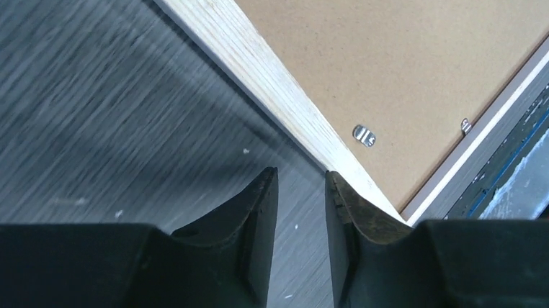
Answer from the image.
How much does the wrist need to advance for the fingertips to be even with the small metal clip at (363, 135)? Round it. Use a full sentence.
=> The small metal clip at (363, 135) lies ahead of the gripper tips, along the gripper axis, by 3 centimetres.
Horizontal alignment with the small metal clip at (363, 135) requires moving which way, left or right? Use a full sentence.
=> To reach the small metal clip at (363, 135), the hand has to go right.
